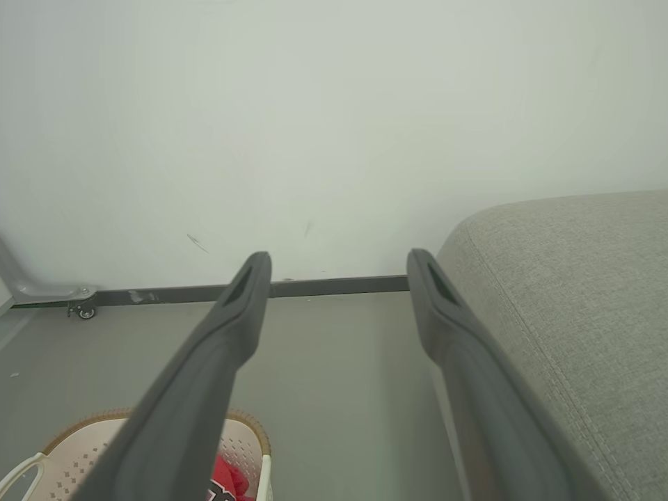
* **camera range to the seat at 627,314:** 24.7 cm
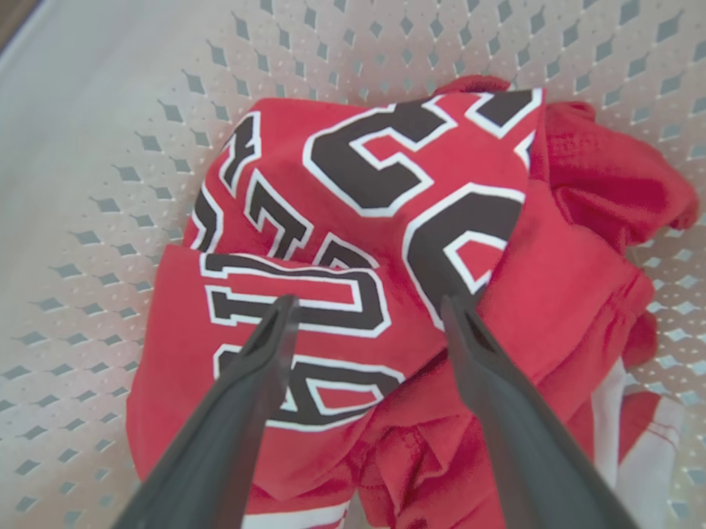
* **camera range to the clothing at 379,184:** 11.0 cm
